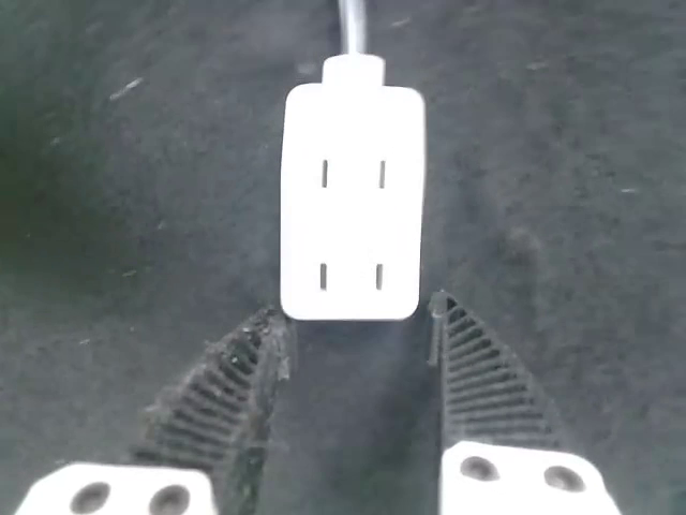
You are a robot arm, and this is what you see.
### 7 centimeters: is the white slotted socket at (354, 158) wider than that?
no

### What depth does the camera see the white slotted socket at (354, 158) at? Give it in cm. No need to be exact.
10 centimeters

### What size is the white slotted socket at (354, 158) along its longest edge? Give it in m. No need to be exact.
0.06 meters

